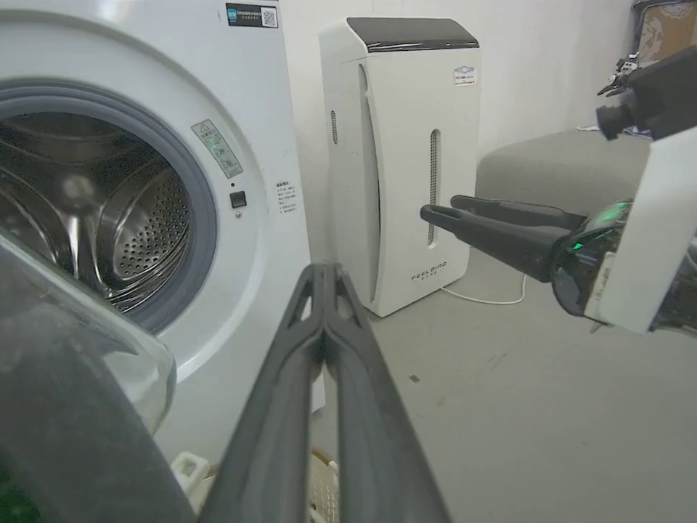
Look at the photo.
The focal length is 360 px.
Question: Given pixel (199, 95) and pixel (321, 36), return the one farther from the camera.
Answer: Pixel (321, 36) is deeper.

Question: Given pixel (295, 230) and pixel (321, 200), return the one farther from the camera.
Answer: Pixel (321, 200) is deeper.

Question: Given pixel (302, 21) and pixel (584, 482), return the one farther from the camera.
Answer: Pixel (302, 21) is deeper.

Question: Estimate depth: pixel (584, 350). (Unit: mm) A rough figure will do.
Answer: About 873 mm.

